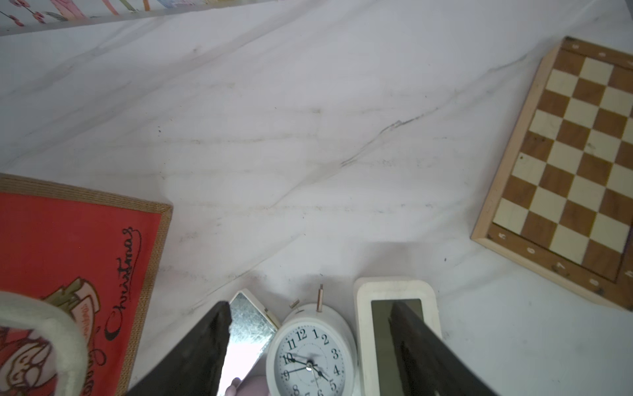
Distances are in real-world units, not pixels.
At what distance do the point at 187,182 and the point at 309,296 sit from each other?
0.713ft

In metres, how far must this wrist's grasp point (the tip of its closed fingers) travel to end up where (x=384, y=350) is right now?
0.148

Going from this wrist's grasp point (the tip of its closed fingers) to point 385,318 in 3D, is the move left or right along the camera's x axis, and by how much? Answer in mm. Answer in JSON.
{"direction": "right", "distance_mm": 70}

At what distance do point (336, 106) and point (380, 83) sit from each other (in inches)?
2.58

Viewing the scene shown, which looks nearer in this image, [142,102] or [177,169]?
[177,169]

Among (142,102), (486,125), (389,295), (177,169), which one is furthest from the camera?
(142,102)

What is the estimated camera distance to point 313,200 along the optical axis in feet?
0.918

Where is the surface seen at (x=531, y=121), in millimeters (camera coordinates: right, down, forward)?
(238, -68, 236)

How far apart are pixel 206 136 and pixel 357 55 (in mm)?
241

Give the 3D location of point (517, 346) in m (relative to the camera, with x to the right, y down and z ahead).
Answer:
(0.207, 0.145, 0.220)

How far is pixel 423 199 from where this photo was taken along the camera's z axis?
262 mm

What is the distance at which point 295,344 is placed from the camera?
217 millimetres

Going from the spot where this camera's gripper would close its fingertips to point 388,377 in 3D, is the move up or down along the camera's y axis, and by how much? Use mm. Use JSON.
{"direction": "down", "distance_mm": 102}

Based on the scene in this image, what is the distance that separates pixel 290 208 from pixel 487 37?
1.097 feet

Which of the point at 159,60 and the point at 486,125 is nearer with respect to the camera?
the point at 486,125

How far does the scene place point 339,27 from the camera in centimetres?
32.6

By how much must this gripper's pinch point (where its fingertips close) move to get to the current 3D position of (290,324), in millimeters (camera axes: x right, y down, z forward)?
(-18, 69, 117)

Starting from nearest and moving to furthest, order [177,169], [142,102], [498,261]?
[498,261], [177,169], [142,102]

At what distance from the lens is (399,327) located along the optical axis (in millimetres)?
87

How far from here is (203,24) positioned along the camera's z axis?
14.26 inches

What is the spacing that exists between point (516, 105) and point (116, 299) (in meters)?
0.509

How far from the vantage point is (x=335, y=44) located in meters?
0.321

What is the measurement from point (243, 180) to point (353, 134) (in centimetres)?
15.8

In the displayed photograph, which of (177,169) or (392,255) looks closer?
(392,255)

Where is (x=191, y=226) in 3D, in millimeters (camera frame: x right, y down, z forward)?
(-156, 46, 294)

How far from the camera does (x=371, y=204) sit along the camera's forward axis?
0.269 metres

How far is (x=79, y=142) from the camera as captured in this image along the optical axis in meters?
0.343
